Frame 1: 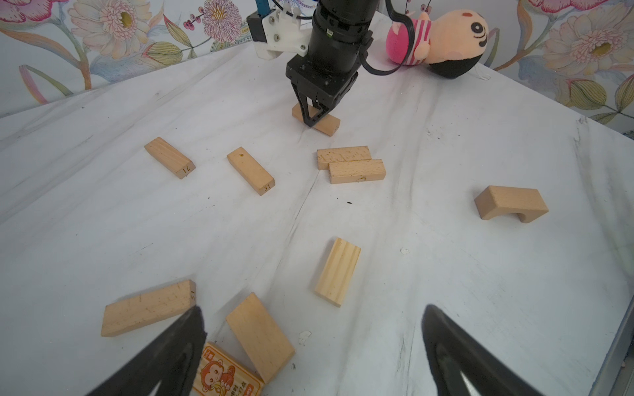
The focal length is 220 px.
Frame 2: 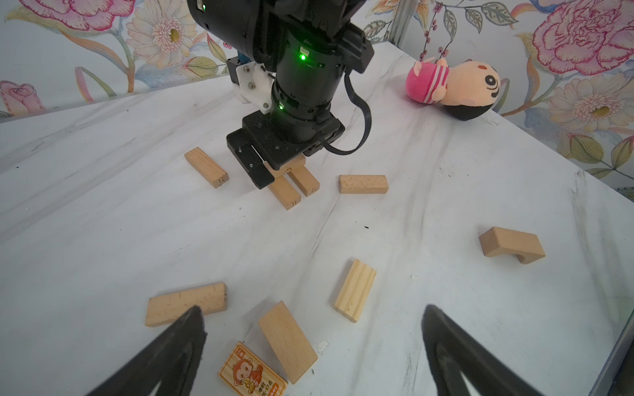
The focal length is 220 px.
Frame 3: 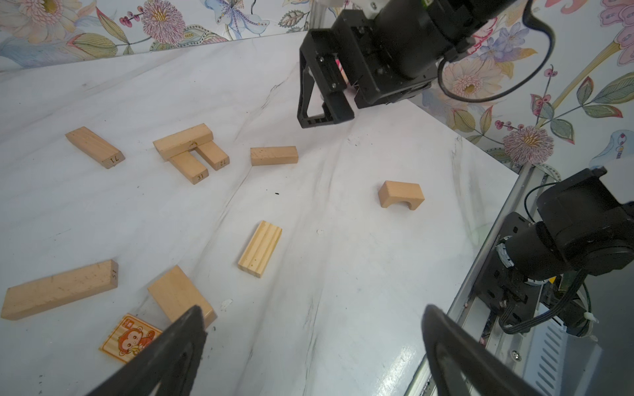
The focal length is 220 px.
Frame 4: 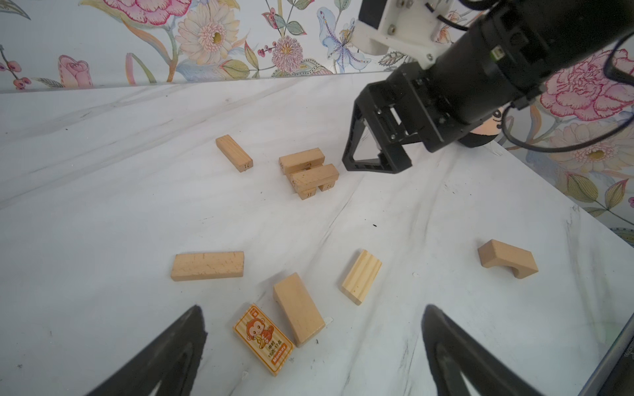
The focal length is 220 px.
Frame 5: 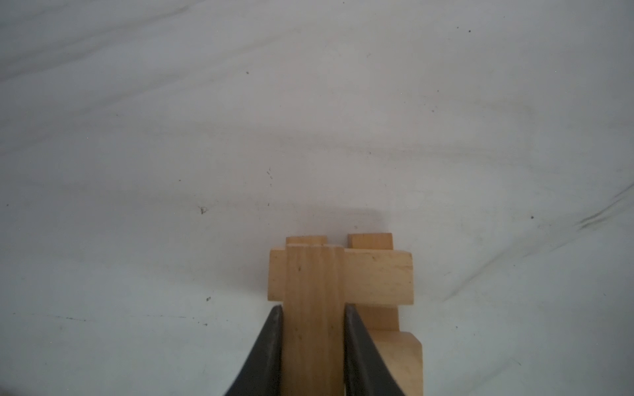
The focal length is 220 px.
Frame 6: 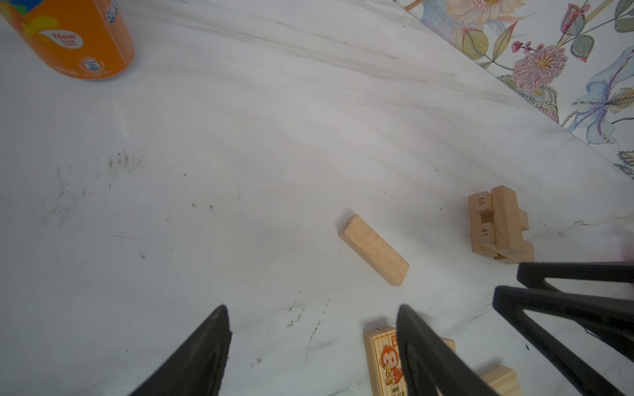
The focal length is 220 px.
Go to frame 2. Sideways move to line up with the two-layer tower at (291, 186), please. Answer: About 2.9 cm left.
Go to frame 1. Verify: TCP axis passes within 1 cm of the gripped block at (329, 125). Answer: No
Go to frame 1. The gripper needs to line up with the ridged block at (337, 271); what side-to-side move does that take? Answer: 2.7 cm right to line up with the ridged block at (337, 271).
